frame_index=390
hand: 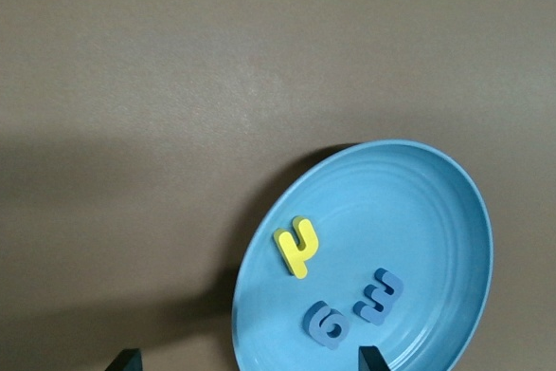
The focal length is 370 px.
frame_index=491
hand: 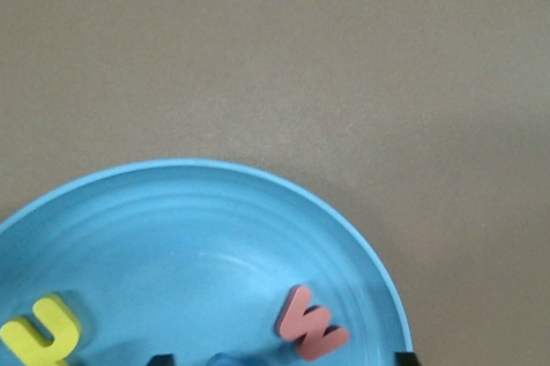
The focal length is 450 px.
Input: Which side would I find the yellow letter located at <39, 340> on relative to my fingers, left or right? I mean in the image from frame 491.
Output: Left.
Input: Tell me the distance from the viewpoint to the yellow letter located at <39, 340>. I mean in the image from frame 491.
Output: I'd say 17.7 centimetres.
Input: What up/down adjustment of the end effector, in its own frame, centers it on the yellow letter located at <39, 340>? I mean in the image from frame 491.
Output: Nudge it 0.3 centimetres up.
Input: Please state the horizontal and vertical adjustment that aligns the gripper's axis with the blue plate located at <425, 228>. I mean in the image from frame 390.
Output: Go 12.0 centimetres right and 4.1 centimetres up.
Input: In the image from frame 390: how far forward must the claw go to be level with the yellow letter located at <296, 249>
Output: 5.9 centimetres forward.
